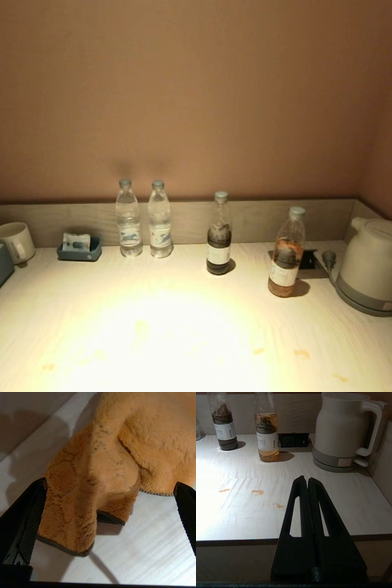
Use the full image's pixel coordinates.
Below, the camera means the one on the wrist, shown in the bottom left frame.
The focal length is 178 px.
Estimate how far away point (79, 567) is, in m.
0.20
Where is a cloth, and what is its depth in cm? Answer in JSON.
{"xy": [127, 454], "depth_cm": 15.4}
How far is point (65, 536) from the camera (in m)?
0.15
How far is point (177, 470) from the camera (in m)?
0.17
